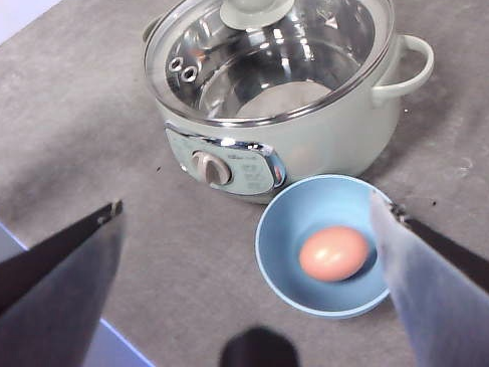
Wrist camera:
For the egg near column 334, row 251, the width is 0.06 m.
